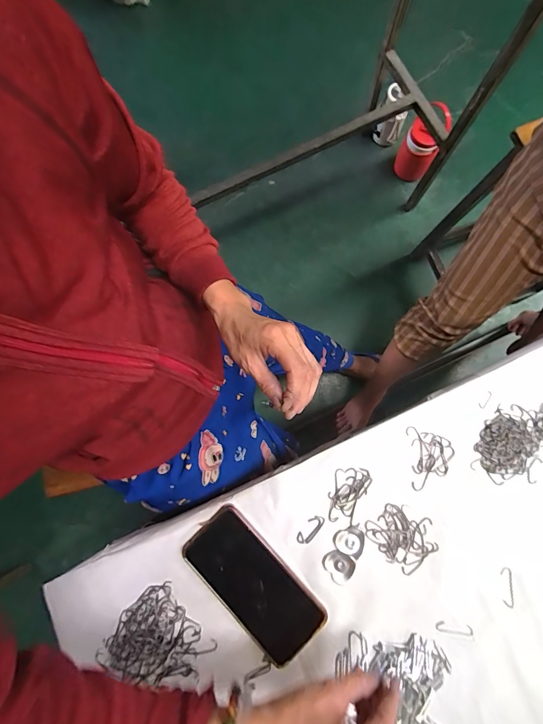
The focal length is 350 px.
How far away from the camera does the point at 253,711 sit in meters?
0.307

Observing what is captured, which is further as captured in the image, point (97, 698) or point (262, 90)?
point (262, 90)

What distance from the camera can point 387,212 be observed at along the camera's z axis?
1.262m

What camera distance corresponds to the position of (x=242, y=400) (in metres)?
0.539

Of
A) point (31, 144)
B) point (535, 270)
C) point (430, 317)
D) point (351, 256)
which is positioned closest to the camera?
point (31, 144)

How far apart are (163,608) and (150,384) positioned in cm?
26.0

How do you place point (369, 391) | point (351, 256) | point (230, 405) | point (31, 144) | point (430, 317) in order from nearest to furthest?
point (31, 144), point (230, 405), point (430, 317), point (369, 391), point (351, 256)

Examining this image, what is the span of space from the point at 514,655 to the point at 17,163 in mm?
630

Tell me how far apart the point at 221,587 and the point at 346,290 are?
102.7cm

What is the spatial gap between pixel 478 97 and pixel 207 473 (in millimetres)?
1003

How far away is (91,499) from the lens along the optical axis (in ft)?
3.975

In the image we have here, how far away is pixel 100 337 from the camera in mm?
273

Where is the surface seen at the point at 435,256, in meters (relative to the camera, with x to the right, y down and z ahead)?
(0.550, -0.355, 1.112)

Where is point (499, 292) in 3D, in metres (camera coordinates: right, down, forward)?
(0.438, -0.135, 0.636)

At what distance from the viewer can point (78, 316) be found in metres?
0.263

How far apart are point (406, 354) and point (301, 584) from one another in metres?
0.597

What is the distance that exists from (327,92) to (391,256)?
630 millimetres

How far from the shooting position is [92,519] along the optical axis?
115.9 cm

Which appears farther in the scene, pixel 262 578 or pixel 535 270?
pixel 535 270

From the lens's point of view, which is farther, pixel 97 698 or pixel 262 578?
pixel 262 578

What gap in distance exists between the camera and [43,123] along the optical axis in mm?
186

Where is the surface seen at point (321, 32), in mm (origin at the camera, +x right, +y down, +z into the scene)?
(175, -1138, 1122)

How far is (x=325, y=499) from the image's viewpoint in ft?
1.387
